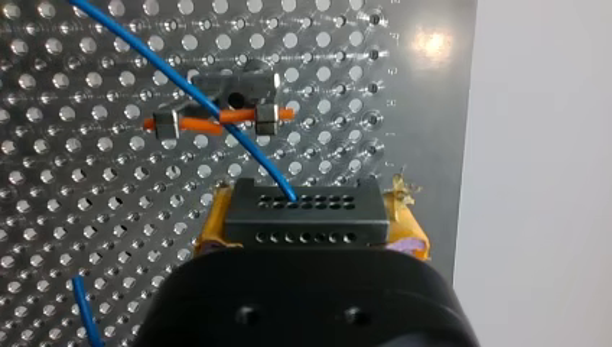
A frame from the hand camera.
point-to-point distance pixel (x=160, y=52)–pixel (x=360, y=106) (meters)	0.127
spatial distance pixel (x=246, y=153) to pixel (x=299, y=90) (meters)	0.054
pixel (x=299, y=90) camera distance (meters)	0.272
depth to pixel (x=511, y=87) (meters)	0.286
distance from camera to pixel (x=160, y=52) (meters)	0.262
